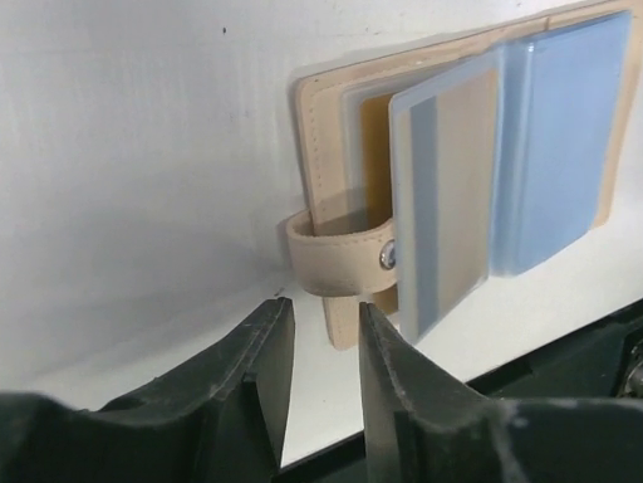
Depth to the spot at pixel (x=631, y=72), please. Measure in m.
0.207m
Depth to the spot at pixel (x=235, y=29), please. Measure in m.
0.127m
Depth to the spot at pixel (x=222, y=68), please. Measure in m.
0.130m
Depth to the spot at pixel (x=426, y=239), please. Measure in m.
0.162m
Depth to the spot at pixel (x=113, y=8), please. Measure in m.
0.113m
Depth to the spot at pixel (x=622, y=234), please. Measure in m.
0.265m
